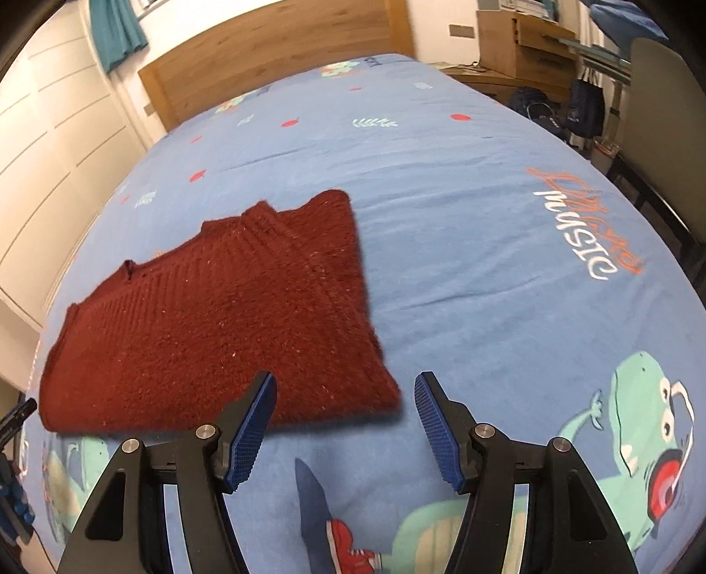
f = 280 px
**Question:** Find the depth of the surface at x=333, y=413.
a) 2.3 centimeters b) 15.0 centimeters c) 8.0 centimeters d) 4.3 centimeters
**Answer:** b)

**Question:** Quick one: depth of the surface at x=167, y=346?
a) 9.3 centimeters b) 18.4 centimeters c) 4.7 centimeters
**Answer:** b)

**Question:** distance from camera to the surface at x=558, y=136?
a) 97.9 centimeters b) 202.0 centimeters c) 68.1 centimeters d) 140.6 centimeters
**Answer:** a)

